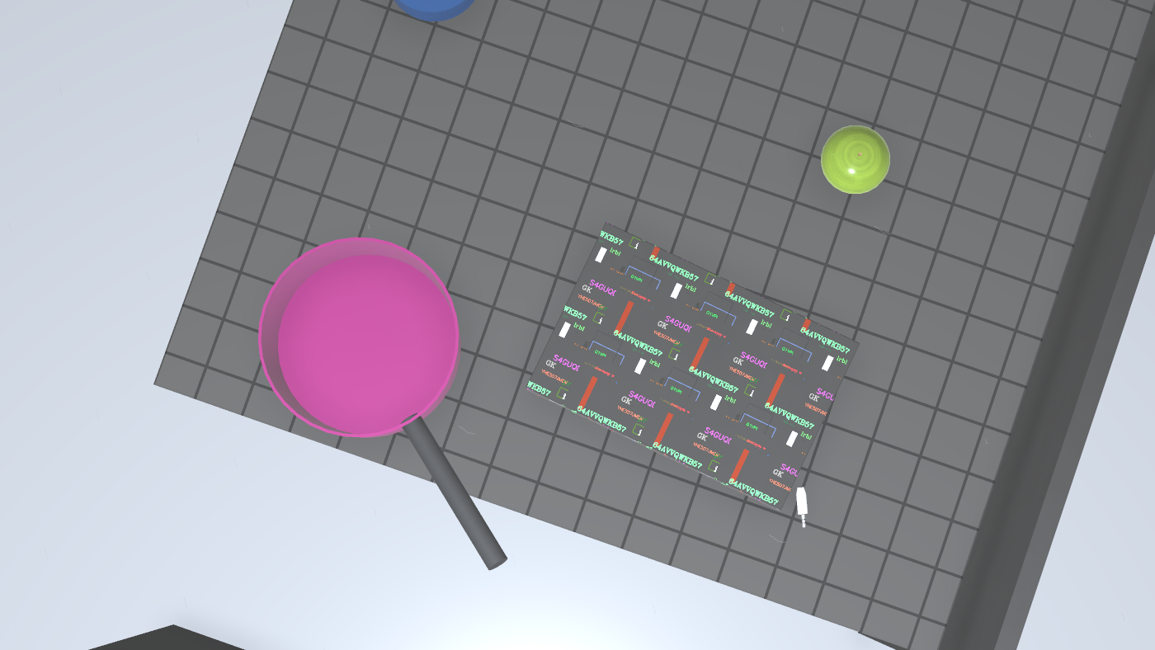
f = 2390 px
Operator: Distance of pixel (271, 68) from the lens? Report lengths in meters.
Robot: Approximately 2.52 metres
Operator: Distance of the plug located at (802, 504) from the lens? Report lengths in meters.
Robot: Approximately 2.48 metres
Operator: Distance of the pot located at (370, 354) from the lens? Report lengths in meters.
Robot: Approximately 2.49 metres
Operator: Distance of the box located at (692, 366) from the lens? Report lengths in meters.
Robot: Approximately 2.45 metres
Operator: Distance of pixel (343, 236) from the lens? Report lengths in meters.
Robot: Approximately 2.51 metres
